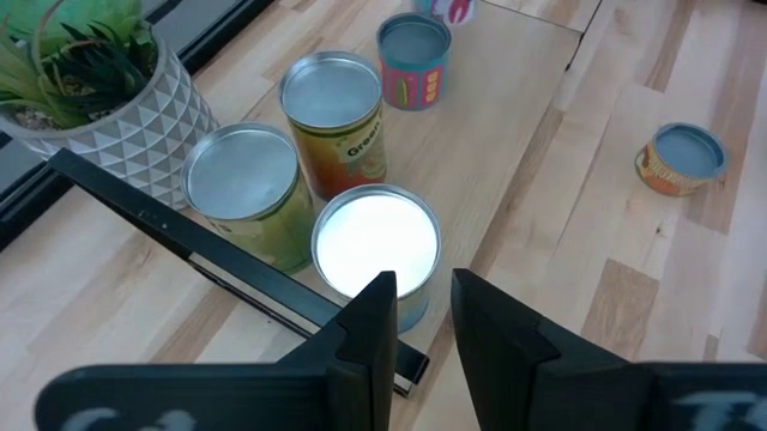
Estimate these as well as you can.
A point one quarter of the way from the blue-topped can at [414, 36] toward the tomato can at [680, 161] lies on which side of the blue-topped can at [414, 36], left or right?
Right
To push the tomato can at [680, 161] off the nearer of the photo's left and right edges, which side of it do I poke, right or left?
Left
Measuring in pixels up from the bottom edge of the photo, is the tomato can at [680, 161] at a lesser height than the blue-topped can at [414, 36]?
Yes
